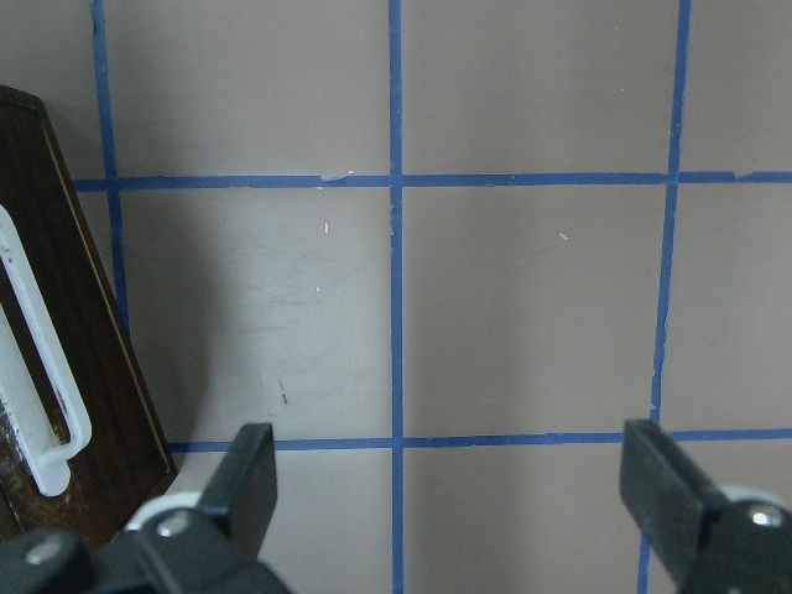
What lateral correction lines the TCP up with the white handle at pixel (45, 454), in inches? From here, 9.3 inches left.
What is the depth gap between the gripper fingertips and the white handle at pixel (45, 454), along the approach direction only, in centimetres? Around 17.1 centimetres forward.
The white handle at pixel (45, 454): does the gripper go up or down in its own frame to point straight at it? Move the gripper down.
